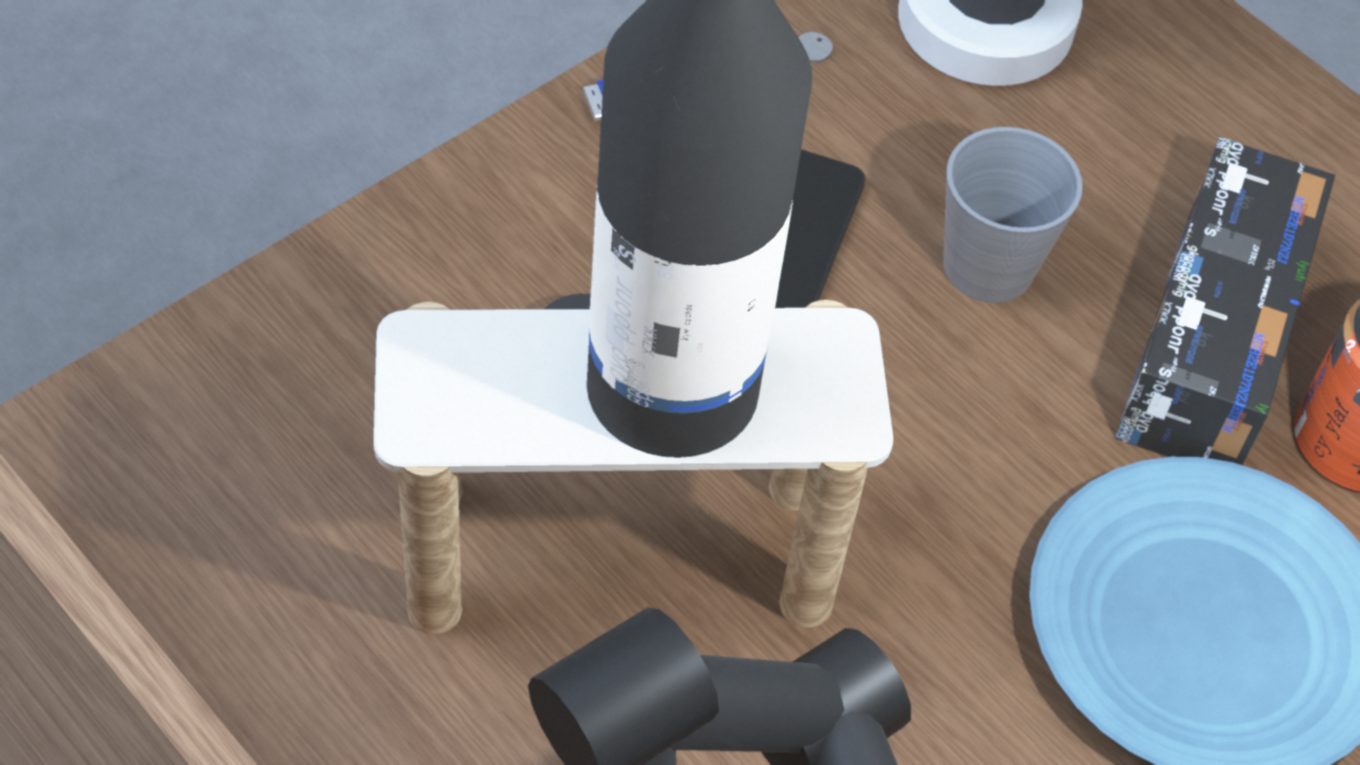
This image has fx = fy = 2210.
Tell me the distance between point [820, 377] and the plate near [1204, 615]. Measure in metres.
0.3 m
Find the distance between point [975, 220] and the camera. Measure in metres.
1.3 m
Of point [1194, 61] and the box near [1227, 307], which one is farther from the camera?
point [1194, 61]
how far away is point [820, 377] from the camera in this shot
Measure in metres.
1.1 m
i need the depth for the cup near [1007, 195]
Measure in metres.
1.4 m
